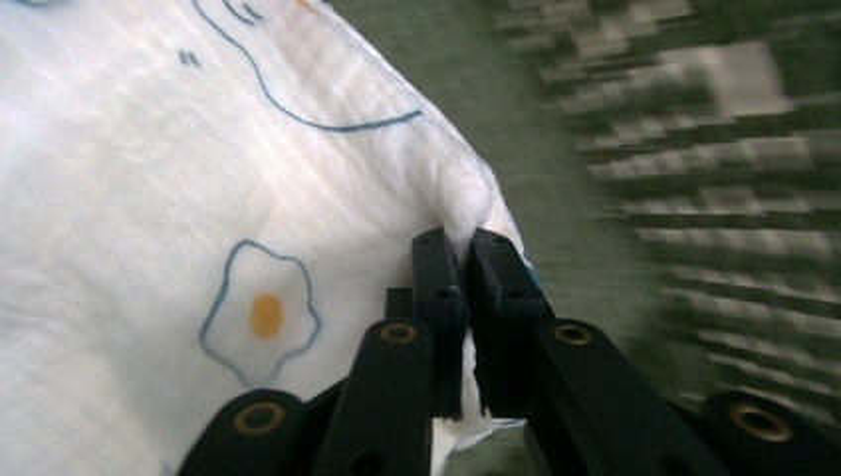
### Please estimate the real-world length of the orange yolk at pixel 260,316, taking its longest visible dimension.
0.5 inches

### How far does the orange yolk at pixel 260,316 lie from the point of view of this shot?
4.5 inches

